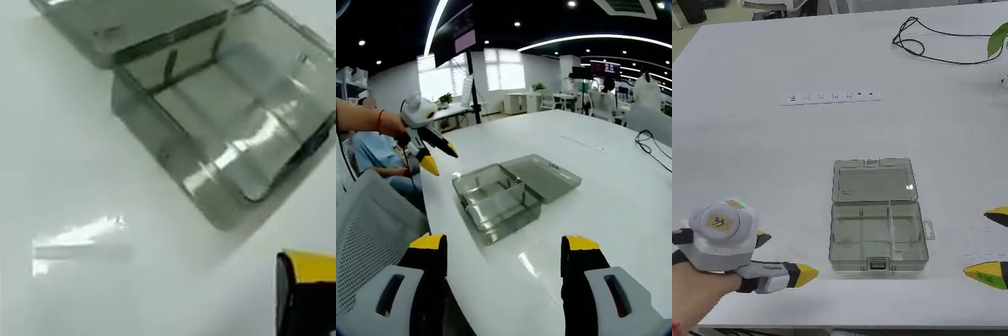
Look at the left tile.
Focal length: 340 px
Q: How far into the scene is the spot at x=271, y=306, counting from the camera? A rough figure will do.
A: 178 mm
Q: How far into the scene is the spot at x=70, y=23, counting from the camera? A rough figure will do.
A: 210 mm
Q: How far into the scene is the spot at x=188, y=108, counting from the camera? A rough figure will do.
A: 233 mm
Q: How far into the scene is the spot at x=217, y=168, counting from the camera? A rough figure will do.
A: 161 mm
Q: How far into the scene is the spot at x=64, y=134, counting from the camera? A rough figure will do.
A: 203 mm
